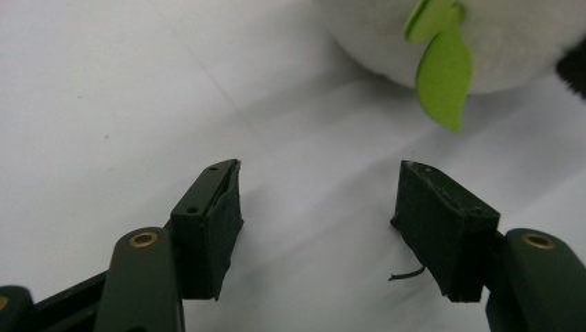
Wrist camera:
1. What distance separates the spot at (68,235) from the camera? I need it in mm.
107 millimeters.
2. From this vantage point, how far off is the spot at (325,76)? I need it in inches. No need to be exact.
6 inches.
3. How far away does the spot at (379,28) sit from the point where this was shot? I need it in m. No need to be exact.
0.10 meters.
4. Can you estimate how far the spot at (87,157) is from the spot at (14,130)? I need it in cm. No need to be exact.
4 centimeters.
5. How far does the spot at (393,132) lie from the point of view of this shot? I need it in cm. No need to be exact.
13 centimeters.
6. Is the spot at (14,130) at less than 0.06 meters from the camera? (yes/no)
No.
